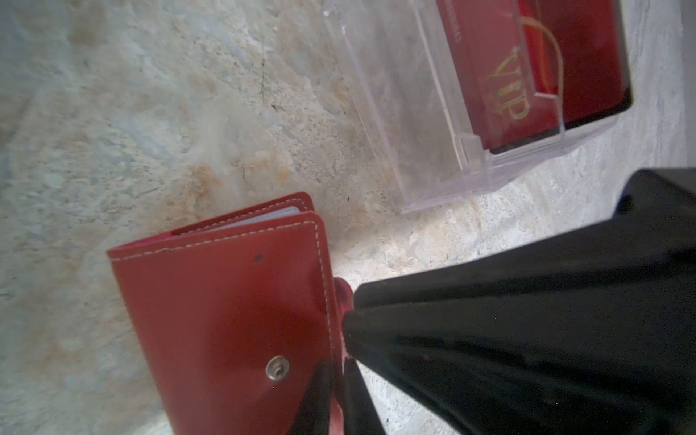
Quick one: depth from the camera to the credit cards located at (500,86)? 11.4 centimetres
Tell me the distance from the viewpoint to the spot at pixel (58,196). 8.4 centimetres
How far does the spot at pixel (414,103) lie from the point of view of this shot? 14.2 centimetres
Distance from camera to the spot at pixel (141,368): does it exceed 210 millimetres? no
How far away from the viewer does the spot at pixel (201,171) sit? 10.1 centimetres
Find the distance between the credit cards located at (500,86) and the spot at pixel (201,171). 14.0 centimetres
